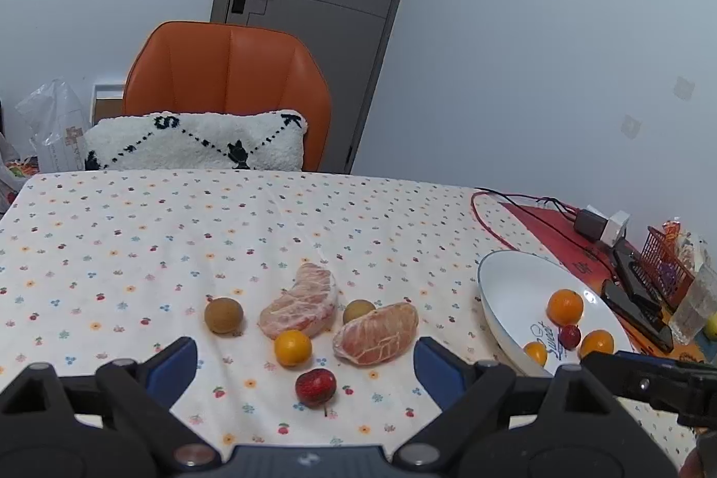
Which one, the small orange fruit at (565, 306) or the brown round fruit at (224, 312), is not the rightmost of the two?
the brown round fruit
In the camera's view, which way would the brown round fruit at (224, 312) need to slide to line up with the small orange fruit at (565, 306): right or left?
right
